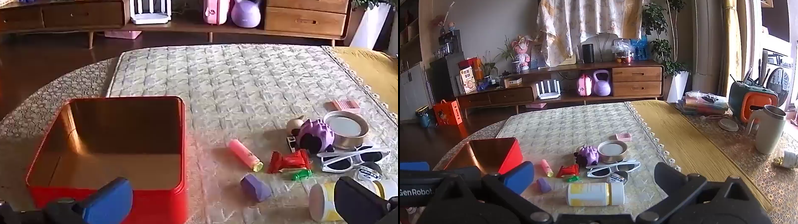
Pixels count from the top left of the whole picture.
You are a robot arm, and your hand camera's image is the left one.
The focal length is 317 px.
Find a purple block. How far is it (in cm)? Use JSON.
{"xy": [255, 187], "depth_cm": 37.1}
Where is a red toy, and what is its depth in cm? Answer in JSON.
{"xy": [288, 161], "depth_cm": 40.4}
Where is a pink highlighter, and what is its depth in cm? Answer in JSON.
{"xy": [245, 155], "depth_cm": 42.5}
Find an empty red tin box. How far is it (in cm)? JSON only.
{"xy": [119, 147], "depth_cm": 43.6}
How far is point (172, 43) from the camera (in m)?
1.996
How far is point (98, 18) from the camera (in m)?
1.746
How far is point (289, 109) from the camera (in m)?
0.551
